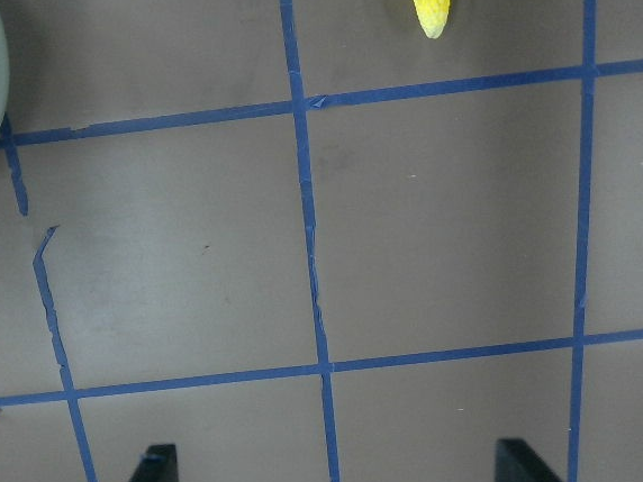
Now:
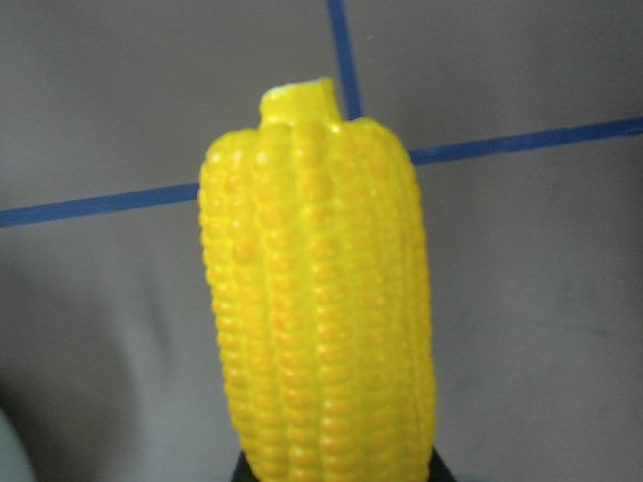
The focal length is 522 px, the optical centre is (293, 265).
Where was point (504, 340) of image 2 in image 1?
out of view
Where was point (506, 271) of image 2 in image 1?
out of view
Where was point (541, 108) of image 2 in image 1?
out of view
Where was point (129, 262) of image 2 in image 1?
out of view
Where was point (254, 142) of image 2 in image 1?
out of view
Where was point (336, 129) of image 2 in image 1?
out of view
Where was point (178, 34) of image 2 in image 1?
out of view
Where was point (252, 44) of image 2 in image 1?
out of view
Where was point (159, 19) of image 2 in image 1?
out of view
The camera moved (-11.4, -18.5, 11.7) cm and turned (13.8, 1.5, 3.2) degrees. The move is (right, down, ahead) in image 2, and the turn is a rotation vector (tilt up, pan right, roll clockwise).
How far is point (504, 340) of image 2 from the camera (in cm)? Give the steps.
In image 1: out of view, so can't triangulate
Depth ≈ 32.6 cm
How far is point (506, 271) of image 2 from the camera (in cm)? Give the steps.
In image 1: out of view, so can't triangulate
Depth ≈ 32.4 cm
